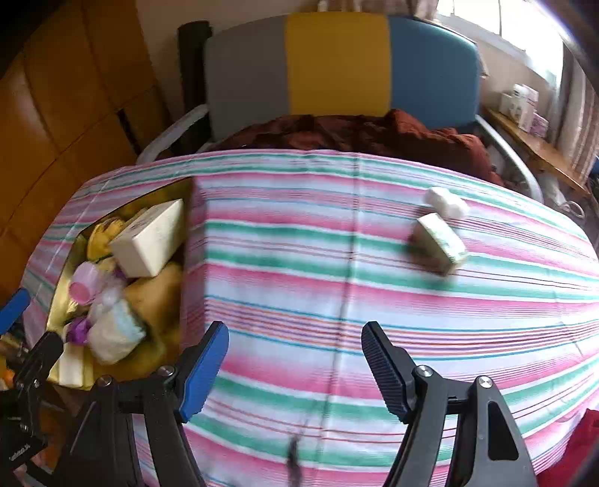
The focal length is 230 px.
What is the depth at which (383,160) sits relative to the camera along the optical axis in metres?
0.355

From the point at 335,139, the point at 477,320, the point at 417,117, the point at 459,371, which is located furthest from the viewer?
the point at 417,117

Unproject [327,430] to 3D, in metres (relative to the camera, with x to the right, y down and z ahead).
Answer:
(0.028, 0.140, 0.151)

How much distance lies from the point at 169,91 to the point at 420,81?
1353 mm

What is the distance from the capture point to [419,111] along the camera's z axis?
62.2cm

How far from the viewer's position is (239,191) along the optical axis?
0.333 metres

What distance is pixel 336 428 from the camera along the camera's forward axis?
0.152 metres

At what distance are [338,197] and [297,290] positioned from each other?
14.9cm

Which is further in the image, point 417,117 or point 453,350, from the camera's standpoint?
point 417,117

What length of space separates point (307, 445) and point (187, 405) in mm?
141

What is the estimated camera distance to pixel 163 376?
6.7 cm

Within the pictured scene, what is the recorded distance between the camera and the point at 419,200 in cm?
29.3

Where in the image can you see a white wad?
[446, 200]

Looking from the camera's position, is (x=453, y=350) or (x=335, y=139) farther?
(x=335, y=139)

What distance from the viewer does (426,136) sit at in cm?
41.8

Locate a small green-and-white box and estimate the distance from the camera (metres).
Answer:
(440, 244), 0.217 metres

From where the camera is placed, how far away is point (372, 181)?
12.65 inches

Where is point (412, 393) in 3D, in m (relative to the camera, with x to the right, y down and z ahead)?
(0.041, 0.046, 0.062)

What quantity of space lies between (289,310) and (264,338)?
3.6 cm
